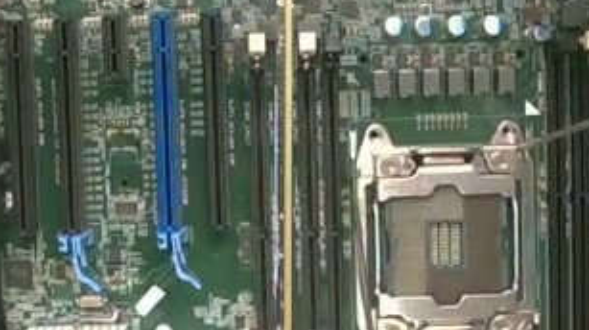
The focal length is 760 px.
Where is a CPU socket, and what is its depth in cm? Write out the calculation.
Position in the image: (444, 212)
Edge pixels: (357, 246), (533, 240)
Apparent size = sqrt((533 - 357)**2 + (246 - 240)**2) = 176 px
Actual size ~ 7.5 cm
Distance from the camera = focal length * actual size / apparent size = 760 * 7.5 / 176 = 32.4 cm
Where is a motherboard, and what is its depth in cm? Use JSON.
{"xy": [361, 125], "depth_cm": 32.0}
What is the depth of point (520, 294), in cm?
32.0
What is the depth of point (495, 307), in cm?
31.6
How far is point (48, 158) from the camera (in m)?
0.322
